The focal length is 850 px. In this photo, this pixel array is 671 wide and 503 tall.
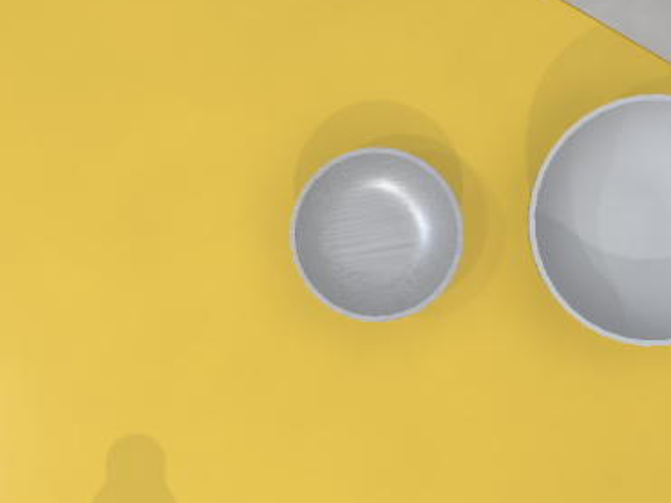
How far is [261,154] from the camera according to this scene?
477 millimetres

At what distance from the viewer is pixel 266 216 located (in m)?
0.477

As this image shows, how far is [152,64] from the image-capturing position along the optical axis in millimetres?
472

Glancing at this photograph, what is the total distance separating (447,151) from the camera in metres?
0.485

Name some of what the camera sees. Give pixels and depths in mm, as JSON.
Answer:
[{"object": "bowl", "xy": [375, 234], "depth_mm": 477}]
